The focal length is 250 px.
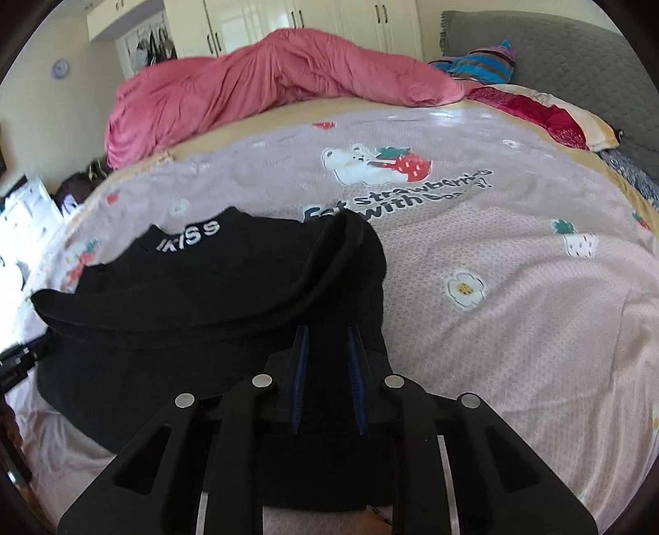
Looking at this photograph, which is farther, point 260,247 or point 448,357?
point 260,247

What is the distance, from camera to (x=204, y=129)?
0.852 m

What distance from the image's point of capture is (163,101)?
28.65 inches

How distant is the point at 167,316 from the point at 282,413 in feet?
0.517

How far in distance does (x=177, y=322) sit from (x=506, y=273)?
26.1cm

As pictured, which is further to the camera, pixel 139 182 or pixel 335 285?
pixel 139 182

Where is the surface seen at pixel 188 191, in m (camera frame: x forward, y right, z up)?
(0.369, -0.237, 0.133)

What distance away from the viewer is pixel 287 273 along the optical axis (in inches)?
7.43

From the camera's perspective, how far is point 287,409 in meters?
0.065

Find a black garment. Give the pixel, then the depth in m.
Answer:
[185, 321], 0.163 m

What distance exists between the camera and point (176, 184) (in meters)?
0.418

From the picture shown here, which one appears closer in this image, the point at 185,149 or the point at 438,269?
the point at 438,269

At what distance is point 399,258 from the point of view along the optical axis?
203 mm

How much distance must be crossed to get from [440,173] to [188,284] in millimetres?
325

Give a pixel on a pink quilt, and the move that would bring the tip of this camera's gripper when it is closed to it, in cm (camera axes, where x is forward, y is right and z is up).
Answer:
(268, 82), offset (68.8, -24.5, 81.2)

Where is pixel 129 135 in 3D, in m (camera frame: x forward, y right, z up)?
(0.794, -0.945, 0.643)

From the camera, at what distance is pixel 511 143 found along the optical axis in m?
0.342

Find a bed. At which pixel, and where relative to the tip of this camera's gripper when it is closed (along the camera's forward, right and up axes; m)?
(515,329), offset (0.008, 0.130, -0.005)

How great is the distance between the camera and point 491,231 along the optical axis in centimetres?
19.8

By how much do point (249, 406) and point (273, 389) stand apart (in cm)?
1.2
